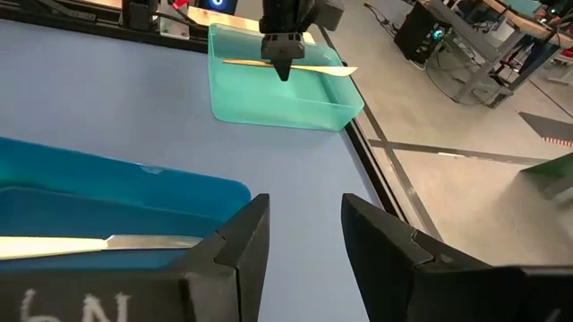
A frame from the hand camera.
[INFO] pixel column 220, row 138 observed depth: 43 centimeters.
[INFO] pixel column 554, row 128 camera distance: 331 centimeters.
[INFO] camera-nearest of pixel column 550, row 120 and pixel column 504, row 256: Pixel column 504, row 256.
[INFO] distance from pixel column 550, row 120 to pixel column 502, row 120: 97 centimeters.
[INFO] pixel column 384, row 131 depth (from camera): 218 centimeters.
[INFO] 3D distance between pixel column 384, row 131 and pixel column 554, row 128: 262 centimeters.
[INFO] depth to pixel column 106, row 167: 28 centimeters.
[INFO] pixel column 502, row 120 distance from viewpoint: 301 centimeters.
